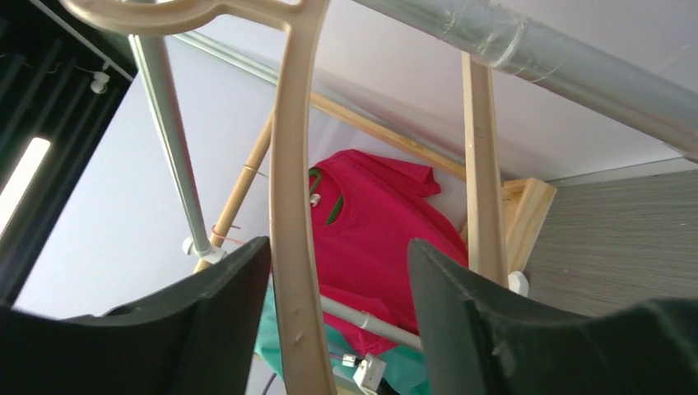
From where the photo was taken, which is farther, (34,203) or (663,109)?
(34,203)

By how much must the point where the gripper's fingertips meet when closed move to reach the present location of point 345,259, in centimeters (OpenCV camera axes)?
(0.4, 9.1, 52.4)

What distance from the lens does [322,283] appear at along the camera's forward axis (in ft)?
2.088

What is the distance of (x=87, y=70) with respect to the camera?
6.675 ft

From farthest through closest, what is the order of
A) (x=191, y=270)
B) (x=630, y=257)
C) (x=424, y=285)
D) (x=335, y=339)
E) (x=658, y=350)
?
(x=191, y=270) > (x=335, y=339) > (x=630, y=257) > (x=424, y=285) > (x=658, y=350)

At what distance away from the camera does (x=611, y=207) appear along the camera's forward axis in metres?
0.532

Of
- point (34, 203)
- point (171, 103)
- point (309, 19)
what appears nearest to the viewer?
point (309, 19)

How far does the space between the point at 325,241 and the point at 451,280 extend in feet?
1.941

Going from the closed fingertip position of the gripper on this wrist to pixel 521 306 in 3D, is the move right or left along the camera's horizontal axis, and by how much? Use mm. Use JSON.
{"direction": "right", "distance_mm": 40}

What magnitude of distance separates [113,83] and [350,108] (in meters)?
2.026

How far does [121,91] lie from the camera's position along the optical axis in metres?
2.216

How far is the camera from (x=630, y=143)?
0.489 m

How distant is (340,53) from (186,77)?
42.3 cm

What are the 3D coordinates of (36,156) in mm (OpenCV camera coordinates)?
(-1649, -242, 1884)

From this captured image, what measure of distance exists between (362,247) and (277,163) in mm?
579

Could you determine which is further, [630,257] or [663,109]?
[630,257]

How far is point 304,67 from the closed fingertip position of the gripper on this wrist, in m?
0.077

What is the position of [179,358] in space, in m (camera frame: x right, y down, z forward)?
(-0.032, 0.030, 0.068)

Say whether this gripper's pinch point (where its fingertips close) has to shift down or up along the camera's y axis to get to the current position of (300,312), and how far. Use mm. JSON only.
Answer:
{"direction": "down", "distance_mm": 20}

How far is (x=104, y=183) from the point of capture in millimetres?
815

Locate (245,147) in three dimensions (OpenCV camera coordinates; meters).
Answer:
(-0.236, -0.130, 0.851)

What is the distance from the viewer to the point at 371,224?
2.435 ft

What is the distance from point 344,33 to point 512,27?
1.630 ft

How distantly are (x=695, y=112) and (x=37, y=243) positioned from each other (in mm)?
2603

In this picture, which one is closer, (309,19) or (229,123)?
(309,19)

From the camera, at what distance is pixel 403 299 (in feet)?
2.207

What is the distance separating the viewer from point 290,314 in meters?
0.121
